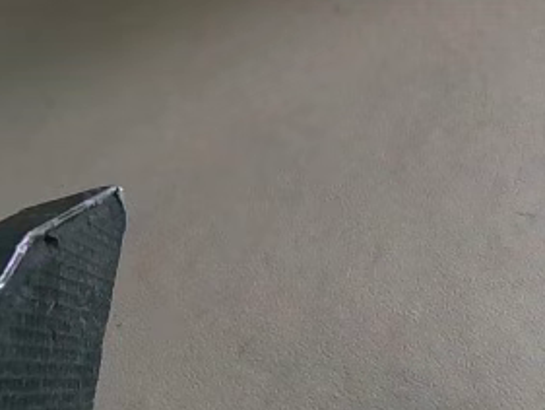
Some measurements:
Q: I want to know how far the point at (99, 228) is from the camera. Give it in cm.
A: 9.3 centimeters, roughly.
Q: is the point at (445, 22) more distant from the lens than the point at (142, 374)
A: yes
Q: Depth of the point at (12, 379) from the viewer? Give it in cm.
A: Depth: 7.2 centimeters.
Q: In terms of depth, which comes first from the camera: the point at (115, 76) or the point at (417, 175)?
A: The point at (417, 175) is closer to the camera.
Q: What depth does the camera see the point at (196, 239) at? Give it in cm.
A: I'd estimate 14.1 centimeters.
